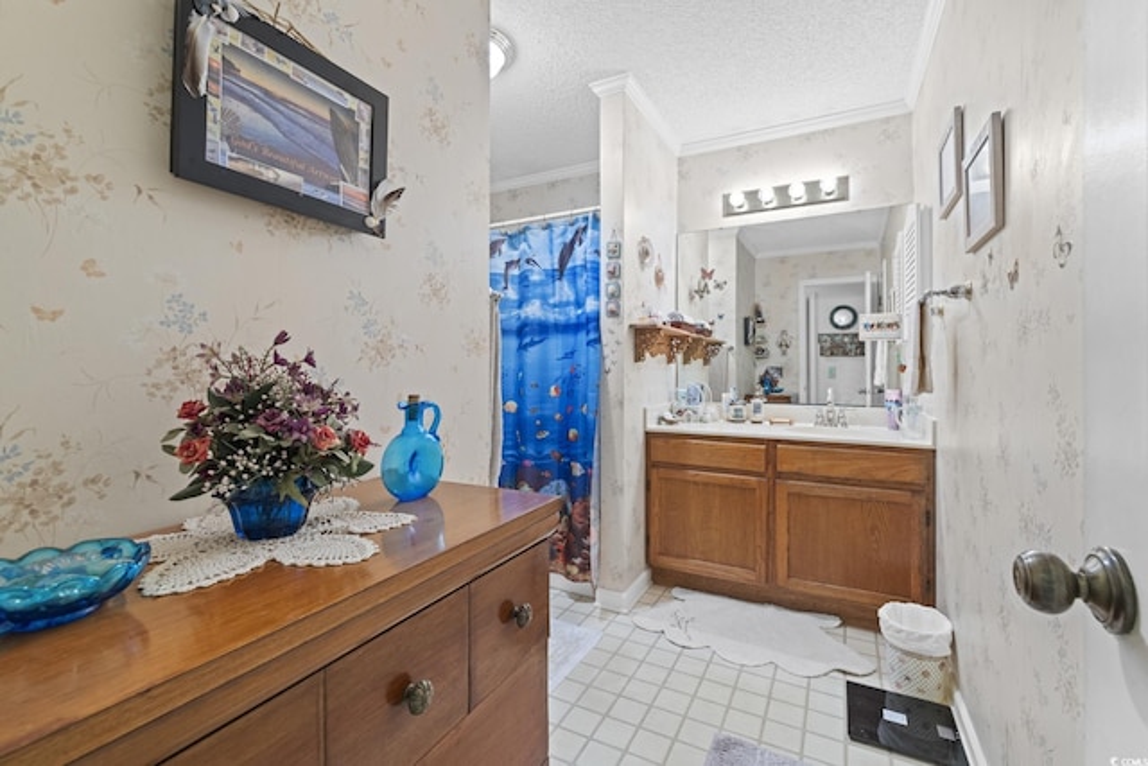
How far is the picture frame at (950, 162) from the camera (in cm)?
171.4
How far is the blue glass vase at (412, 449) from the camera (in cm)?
94.7
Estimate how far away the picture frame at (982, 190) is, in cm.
133.4
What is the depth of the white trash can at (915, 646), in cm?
179.9
